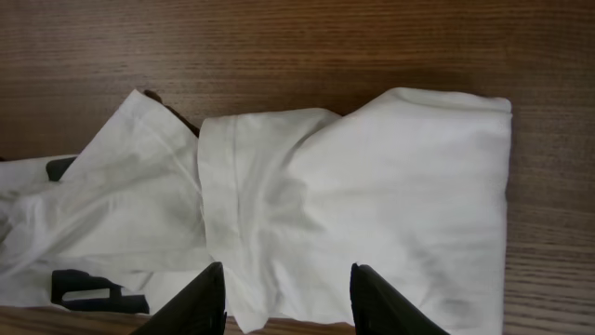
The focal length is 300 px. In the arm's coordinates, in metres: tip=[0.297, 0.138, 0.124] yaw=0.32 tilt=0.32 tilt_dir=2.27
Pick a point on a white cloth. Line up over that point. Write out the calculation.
White cloth: pixel (368, 187)
Where the gripper would land: (315, 200)
Offset right in the picture ≈ 0.033 m
Offset up in the picture ≈ 0.010 m
Picture right, in the arm's axes = (cos(yaw), sin(yaw)) = (cos(0.32), sin(0.32)) = (0.949, 0.315)
Picture up, in the arm's axes = (-sin(yaw), cos(yaw)) = (-0.315, 0.949)
Move = offset right × picture right + offset up × picture up = 0.033 × (0.949, 0.315) + 0.010 × (-0.315, 0.949) = (0.028, 0.020) m
Target = tip + move = (0.297, 0.138) + (0.028, 0.020) = (0.325, 0.158) m
Distance to move = √(0.028² + 0.020²) = 0.034 m
Lined up before the move (within 0.02 m)? 0.034 ≥ 0.02, so no
